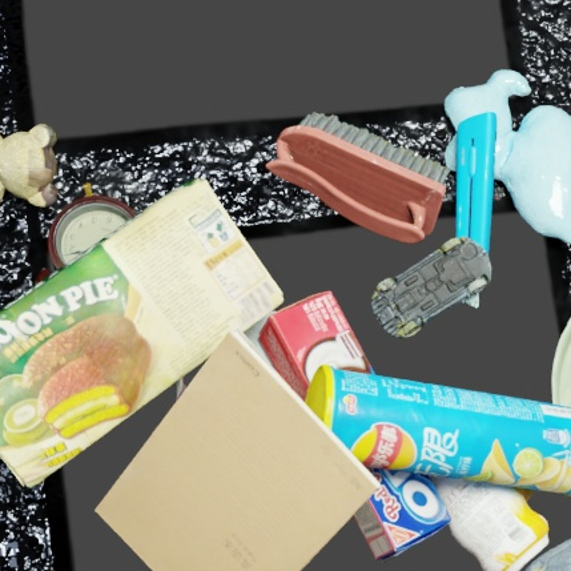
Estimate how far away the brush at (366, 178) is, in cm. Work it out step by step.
Edge pixels: (277, 139), (439, 212)
Physical size across the line of sight ~ 14.7 cm
Size in pixels = sqrt((439 - 277)**2 + (212 - 139)**2) = 178 px
Focal length ~ 1220 px
Distance from the camera = focal length * physical size / size in pixels = 1220 * 14.7 / 178 = 100.8 cm
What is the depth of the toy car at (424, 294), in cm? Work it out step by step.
Edge pixels: (379, 323), (489, 256)
Physical size across the line of sight ~ 10.6 cm
Size in pixels = sqrt((489 - 379)**2 + (323 - 256)**2) = 129 px
Distance from the camera = focal length * physical size / size in pixels = 1220 * 10.6 / 129 = 100.2 cm
